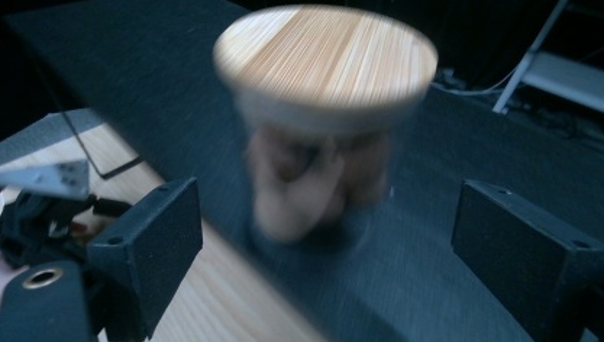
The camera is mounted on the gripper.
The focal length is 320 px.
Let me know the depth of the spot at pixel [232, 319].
The camera is 32.0 centimeters from the spot at pixel [232, 319].

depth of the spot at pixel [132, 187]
43.7 centimeters, roughly.

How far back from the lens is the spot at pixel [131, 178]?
It's about 44.7 centimeters away.

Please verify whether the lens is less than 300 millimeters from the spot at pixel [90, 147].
No.

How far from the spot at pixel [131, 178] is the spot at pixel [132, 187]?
My estimate is 1.7 centimeters.

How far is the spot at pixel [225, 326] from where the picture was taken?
It's about 31.5 centimeters away.

